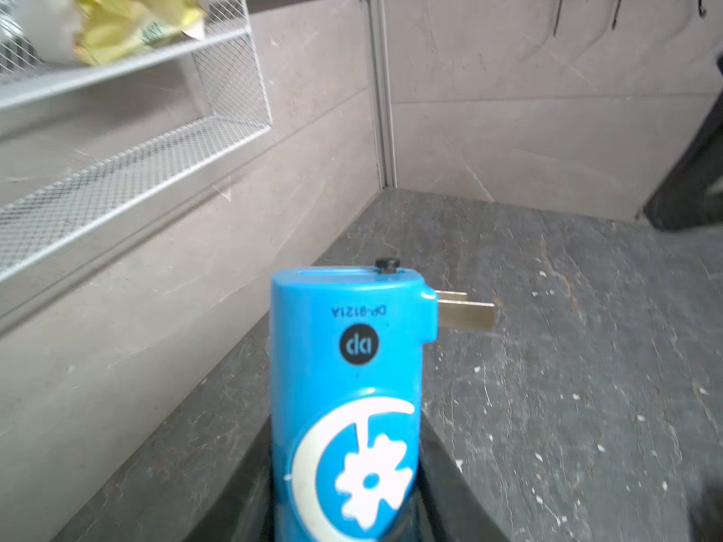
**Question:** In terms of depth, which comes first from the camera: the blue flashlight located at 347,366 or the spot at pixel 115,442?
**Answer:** the blue flashlight located at 347,366

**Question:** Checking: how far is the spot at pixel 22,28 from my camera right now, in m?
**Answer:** 0.203 m

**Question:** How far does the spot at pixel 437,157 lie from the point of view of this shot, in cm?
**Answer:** 72.9 cm

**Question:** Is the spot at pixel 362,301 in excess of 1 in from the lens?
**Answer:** yes

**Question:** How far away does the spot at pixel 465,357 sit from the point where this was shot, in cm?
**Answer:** 42.1 cm

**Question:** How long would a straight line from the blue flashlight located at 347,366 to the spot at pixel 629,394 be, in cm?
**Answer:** 44.1 cm

